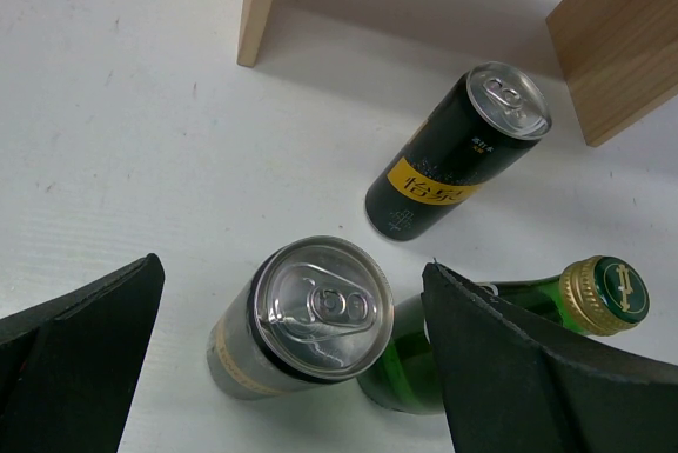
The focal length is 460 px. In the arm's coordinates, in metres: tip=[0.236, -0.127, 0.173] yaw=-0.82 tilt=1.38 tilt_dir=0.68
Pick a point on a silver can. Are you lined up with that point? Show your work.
Silver can: pixel (304, 314)
Spot straight below the gripper: (273, 291)
Error right in the picture ≈ 0.012 m
Error up in the picture ≈ -0.007 m
Picture right, in the arm's axes = (cos(yaw), sin(yaw)) = (cos(-0.82), sin(-0.82)) = (0.682, -0.731)
Picture up, in the arm's axes = (-sin(yaw), cos(yaw)) = (0.731, 0.682)
Move = error right × picture right + error up × picture up = 0.012 × (0.682, -0.731) + (-0.007) × (0.731, 0.682) = (0.003, -0.014) m
Goal = tip + move = (0.236, -0.127) + (0.003, -0.014) = (0.239, -0.141) m
Distance to move = √(0.003² + (-0.014)²) = 0.014 m
Lined up (within 0.02 m)? 0.014 < 0.02, so yes
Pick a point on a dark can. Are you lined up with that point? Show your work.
Dark can: pixel (457, 155)
Spot straight below the gripper: (273, 291)
Error right in the picture ≈ 0.113 m
Error up in the picture ≈ 0.104 m
Picture right, in the arm's axes = (cos(yaw), sin(yaw)) = (cos(-0.82), sin(-0.82)) = (0.682, -0.731)
Picture up, in the arm's axes = (-sin(yaw), cos(yaw)) = (0.731, 0.682)
Move = error right × picture right + error up × picture up = 0.113 × (0.682, -0.731) + 0.104 × (0.731, 0.682) = (0.153, -0.012) m
Goal = tip + move = (0.236, -0.127) + (0.153, -0.012) = (0.389, -0.139) m
Distance to move = √(0.153² + (-0.012)²) = 0.153 m
Lined up (within 0.02 m)? 0.153 ≥ 0.02, so no
